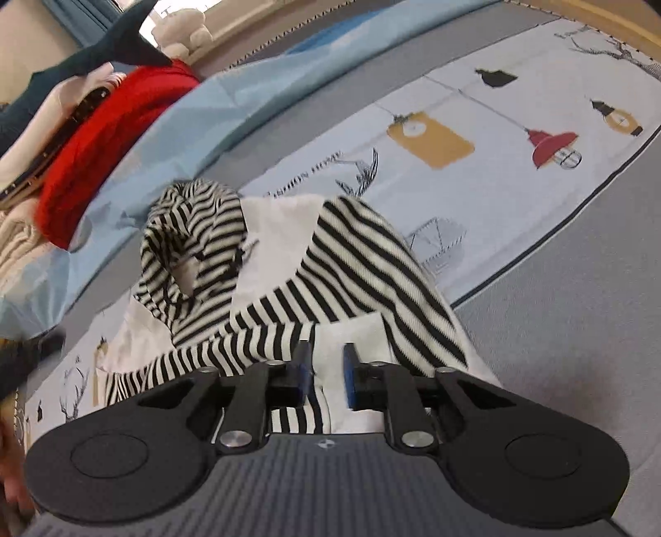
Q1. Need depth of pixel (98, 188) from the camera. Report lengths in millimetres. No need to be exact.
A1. That's 584 mm.

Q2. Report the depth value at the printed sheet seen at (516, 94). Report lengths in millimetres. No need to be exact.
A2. About 299 mm.

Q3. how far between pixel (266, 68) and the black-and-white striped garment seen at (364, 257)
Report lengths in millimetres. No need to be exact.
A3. It's about 521 mm.

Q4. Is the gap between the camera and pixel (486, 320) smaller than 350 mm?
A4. yes

